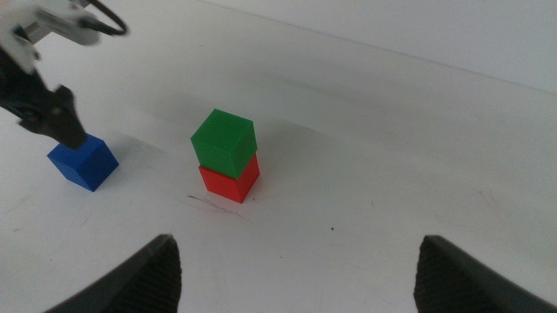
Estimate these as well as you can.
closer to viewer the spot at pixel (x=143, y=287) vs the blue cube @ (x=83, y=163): The spot at pixel (x=143, y=287).
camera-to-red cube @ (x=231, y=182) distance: 0.450 m.
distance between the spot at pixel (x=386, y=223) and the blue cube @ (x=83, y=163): 0.366 m.
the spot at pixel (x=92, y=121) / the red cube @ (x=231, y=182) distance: 0.275 m.
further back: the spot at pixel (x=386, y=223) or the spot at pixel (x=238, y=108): The spot at pixel (x=238, y=108).
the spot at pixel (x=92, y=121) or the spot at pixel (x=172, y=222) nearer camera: The spot at pixel (x=172, y=222).
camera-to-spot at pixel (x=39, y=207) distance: 0.505 m.
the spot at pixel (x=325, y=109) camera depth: 0.572 m.
